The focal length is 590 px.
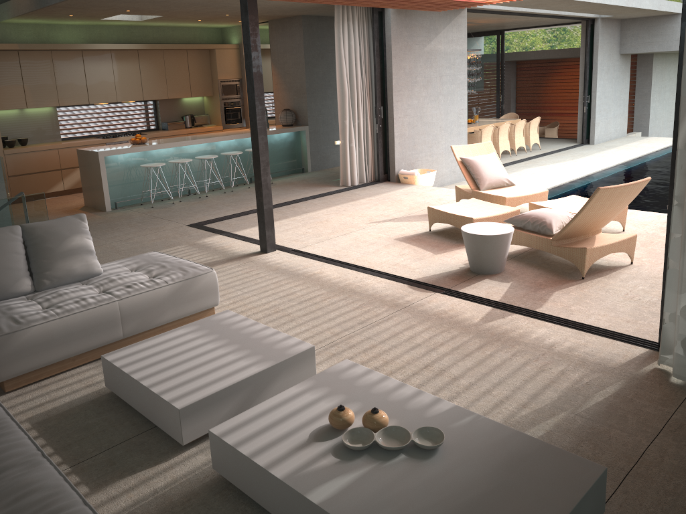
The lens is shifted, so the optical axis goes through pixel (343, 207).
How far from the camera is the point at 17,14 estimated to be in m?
9.07

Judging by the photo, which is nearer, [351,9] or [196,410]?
[196,410]

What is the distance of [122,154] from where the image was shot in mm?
9071

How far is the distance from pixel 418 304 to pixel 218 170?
5.89 meters

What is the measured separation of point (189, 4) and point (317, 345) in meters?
6.49

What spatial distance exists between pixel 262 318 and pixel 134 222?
164 inches

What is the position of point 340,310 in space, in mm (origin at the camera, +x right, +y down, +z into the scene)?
(-18, 810, 4660)

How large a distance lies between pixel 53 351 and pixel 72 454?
3.09ft

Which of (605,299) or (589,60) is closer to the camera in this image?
(605,299)

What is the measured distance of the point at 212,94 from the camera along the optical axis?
1245 centimetres

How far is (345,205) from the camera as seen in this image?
27.9 feet

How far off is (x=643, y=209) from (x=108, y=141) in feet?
29.6

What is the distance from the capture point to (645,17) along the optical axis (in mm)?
15690

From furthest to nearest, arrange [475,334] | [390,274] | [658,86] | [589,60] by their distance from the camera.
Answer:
[658,86] > [589,60] > [390,274] > [475,334]

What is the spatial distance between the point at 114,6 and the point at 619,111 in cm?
1387

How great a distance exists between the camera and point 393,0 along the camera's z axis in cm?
803

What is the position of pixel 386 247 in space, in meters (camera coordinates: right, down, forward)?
(0.47, 0.44, 6.34)

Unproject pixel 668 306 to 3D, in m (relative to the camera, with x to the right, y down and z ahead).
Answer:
(1.90, 0.58, 3.45)

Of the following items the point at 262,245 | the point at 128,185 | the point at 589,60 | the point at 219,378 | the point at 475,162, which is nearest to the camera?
the point at 219,378

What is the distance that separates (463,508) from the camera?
2.14 meters

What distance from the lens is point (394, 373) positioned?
3637 millimetres

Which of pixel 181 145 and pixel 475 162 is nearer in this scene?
pixel 475 162

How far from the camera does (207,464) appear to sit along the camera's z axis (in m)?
2.85
